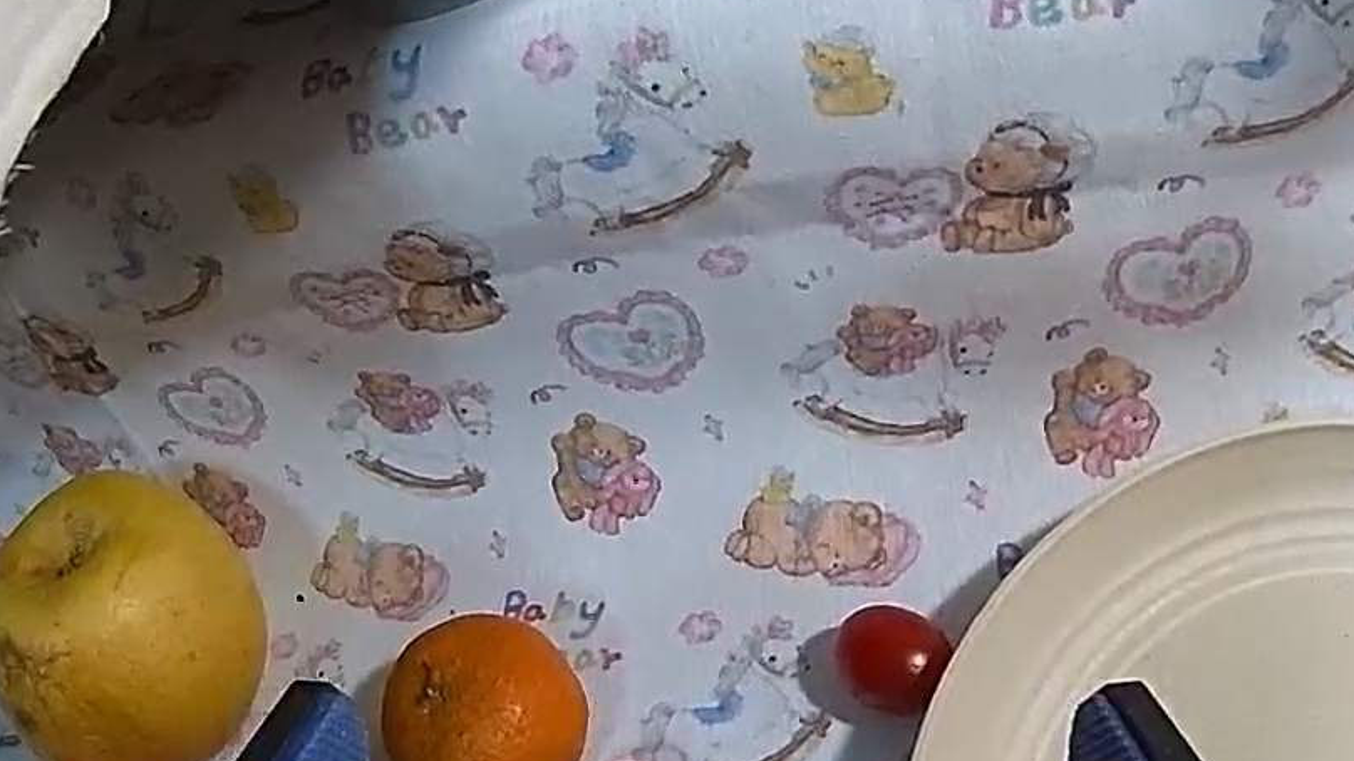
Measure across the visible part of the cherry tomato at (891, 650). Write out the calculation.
Real size ≈ 2.3 cm
Opposite edges: (865, 703), (911, 611)
Size in pixels = sqrt((911 - 865)^2 + (703 - 611)^2) = 103 px
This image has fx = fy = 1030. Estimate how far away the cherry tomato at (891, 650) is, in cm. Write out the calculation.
Distance = focal length * real size / size in pixels = 1030 * 2.3 / 103 = 23.0 cm
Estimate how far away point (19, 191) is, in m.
0.226
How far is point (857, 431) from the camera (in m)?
0.264
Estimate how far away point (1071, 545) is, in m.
0.215
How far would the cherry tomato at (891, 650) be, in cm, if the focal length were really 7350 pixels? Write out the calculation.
Distance = focal length * real size / size in pixels = 7350 * 2.3 / 103 = 164.1 cm
